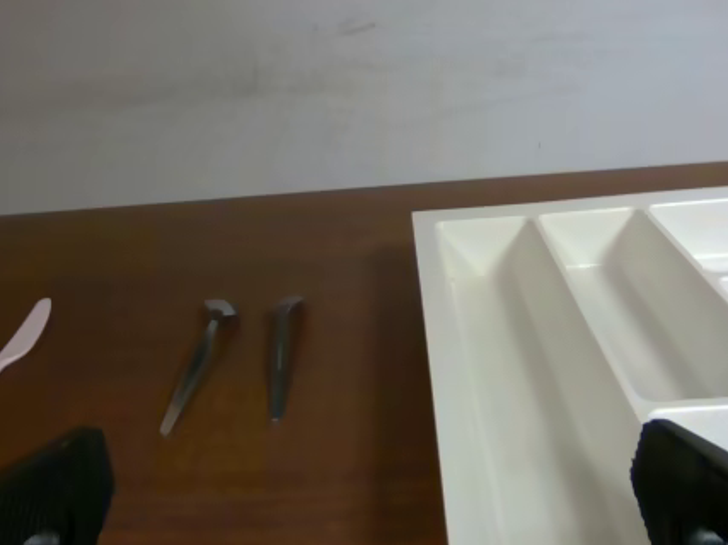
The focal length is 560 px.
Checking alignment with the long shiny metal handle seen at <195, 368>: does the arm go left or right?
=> left
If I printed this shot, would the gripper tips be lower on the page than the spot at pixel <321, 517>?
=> no
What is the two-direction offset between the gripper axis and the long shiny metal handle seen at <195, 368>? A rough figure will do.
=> left: 5 inches, down: 6 inches
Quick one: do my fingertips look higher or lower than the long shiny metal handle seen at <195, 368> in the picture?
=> lower
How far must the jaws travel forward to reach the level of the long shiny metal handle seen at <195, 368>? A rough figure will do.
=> approx. 9 inches
